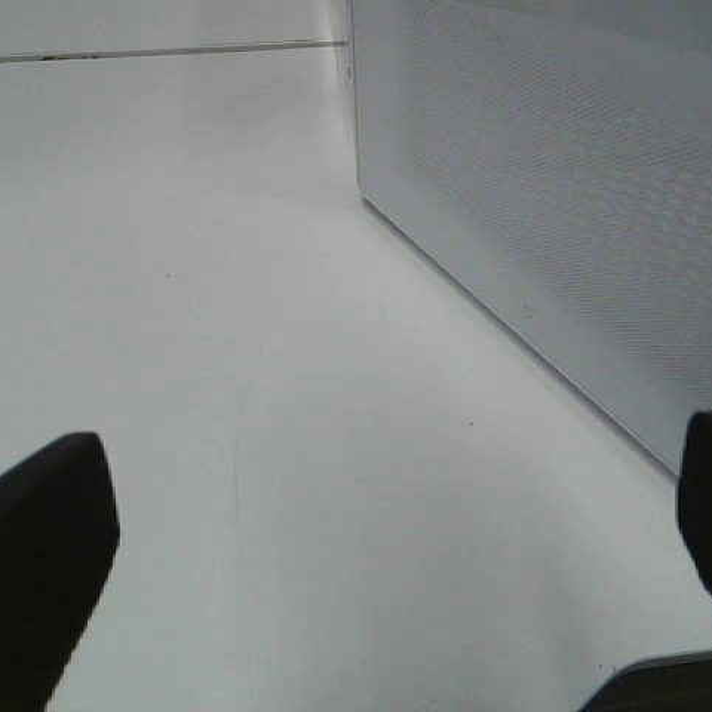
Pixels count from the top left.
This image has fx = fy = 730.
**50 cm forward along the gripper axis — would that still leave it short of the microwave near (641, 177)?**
no

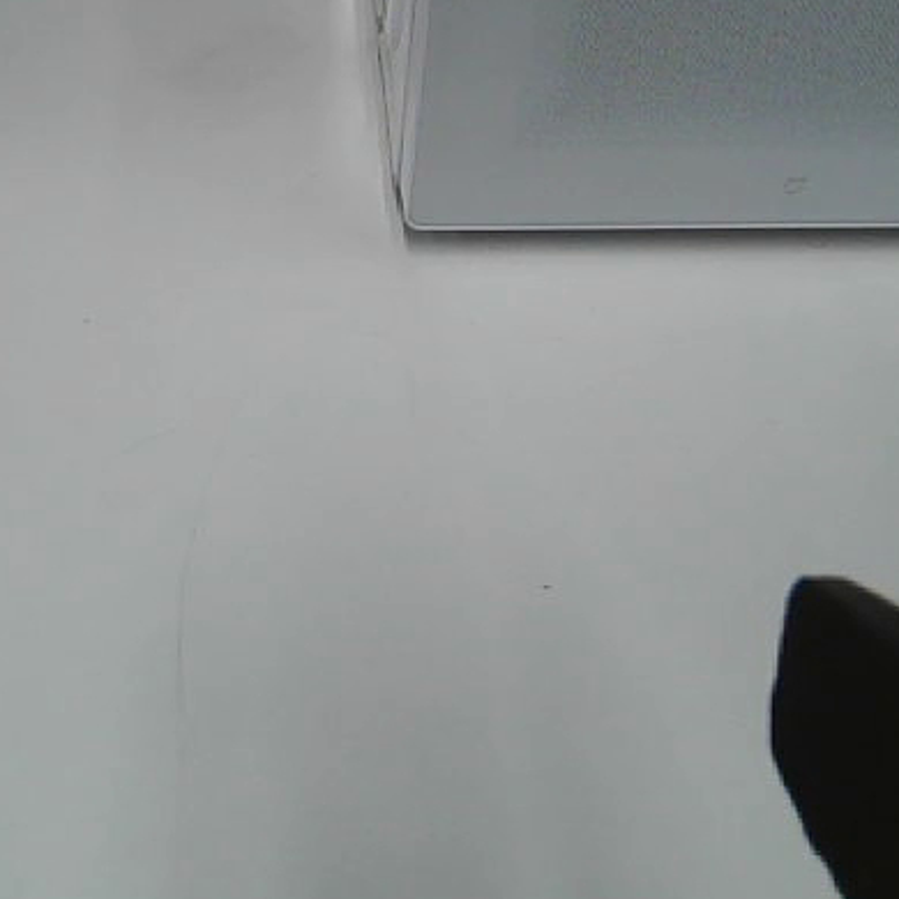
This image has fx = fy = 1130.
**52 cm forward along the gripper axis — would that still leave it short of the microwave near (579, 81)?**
no

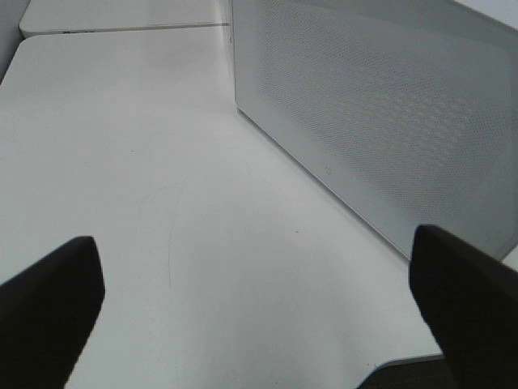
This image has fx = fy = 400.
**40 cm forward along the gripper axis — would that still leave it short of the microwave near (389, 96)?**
no

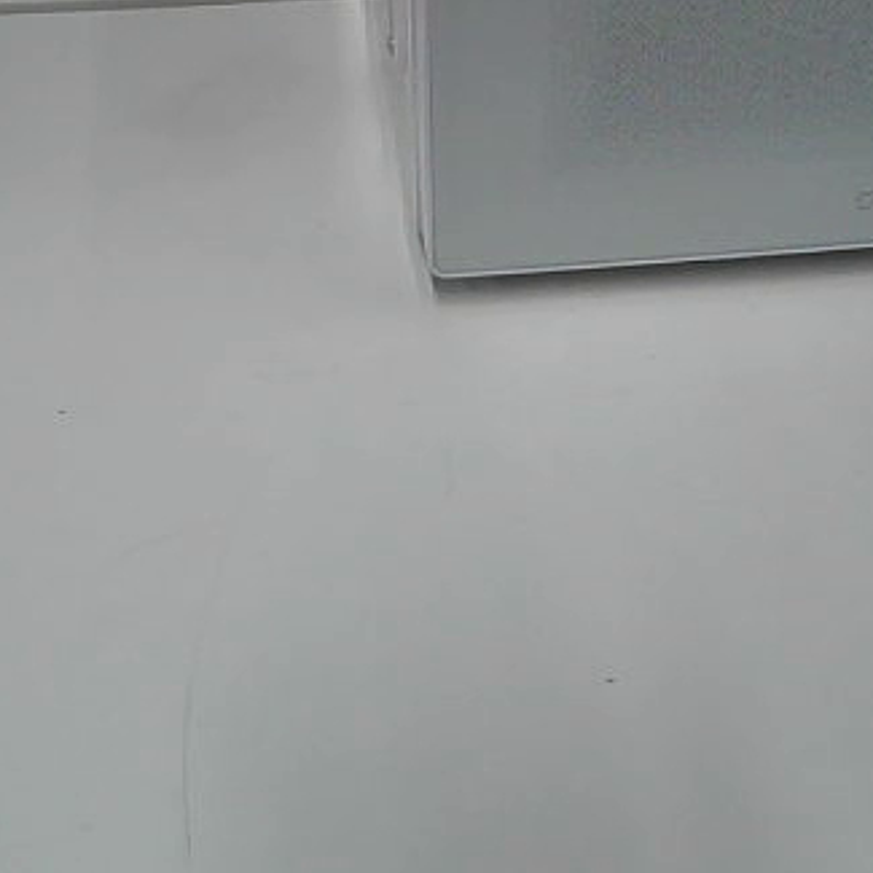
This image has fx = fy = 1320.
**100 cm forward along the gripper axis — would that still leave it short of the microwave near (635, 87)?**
no

